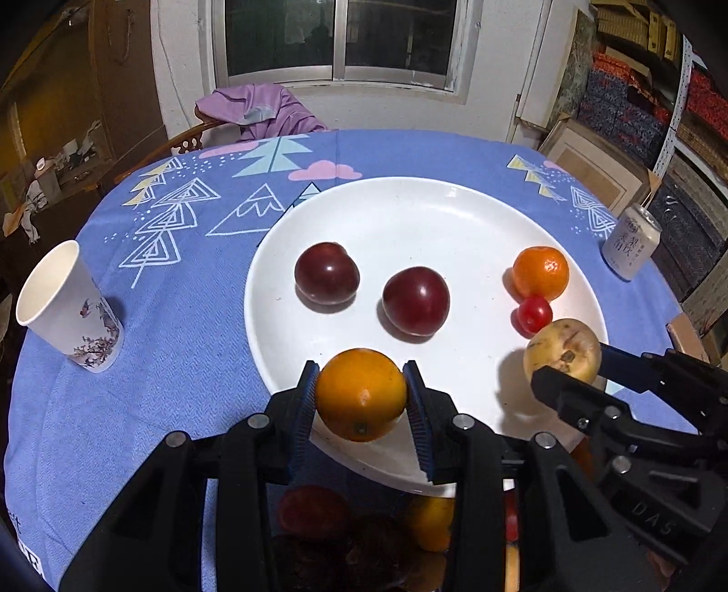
What is the direct line distance between the orange @ column 360, row 394 and the spot at pixel column 448, row 485? Answer in cm. Format: JSON
Answer:
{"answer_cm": 5.6}
Depth-wise, the large white plate @ column 409, row 205 or the spot at pixel column 266, row 423: which comes first? Format: JSON
Answer:
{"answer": "spot at pixel column 266, row 423"}
Give me the depth of the small red tomato @ column 533, row 313. Answer in cm. Format: JSON
Answer:
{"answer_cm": 16.2}
